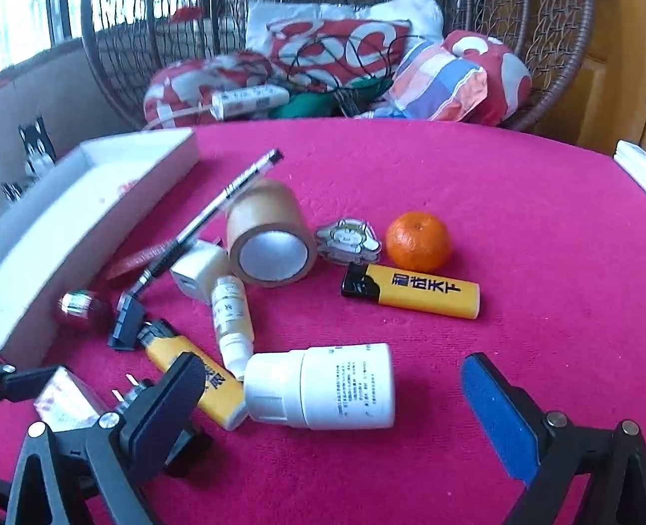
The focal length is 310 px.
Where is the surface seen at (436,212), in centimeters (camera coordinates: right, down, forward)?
(8.5, -3.7, 21.7)

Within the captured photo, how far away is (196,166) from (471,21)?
27.79 inches

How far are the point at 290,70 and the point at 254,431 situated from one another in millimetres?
708

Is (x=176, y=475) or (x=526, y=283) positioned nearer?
(x=176, y=475)

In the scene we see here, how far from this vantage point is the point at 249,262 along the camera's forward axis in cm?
16.1

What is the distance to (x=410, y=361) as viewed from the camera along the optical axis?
0.14 m

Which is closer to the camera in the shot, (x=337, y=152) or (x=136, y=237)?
(x=136, y=237)

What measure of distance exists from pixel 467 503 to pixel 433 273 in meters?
0.13

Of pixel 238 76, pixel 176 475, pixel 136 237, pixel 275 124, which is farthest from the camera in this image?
pixel 238 76

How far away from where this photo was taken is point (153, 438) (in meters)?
0.07

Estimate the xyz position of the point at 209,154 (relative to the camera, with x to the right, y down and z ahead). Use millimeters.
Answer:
(-126, -119, 308)

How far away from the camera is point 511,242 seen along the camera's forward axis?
194mm

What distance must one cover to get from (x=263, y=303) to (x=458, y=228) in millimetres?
144

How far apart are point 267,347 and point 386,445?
0.07 m

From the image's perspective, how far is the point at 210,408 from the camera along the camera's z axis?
0.380 ft

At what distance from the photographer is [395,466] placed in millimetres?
107

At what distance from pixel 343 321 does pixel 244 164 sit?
7.88 inches

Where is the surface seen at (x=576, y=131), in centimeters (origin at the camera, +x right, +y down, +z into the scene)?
(50.5, -26.5, 41.2)

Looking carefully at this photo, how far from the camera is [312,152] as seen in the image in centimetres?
29.2

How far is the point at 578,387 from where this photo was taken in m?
0.12

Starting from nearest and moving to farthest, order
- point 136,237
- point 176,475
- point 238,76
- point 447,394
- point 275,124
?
point 176,475, point 447,394, point 136,237, point 275,124, point 238,76

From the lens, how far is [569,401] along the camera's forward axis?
111mm

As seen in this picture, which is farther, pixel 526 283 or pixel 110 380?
pixel 526 283
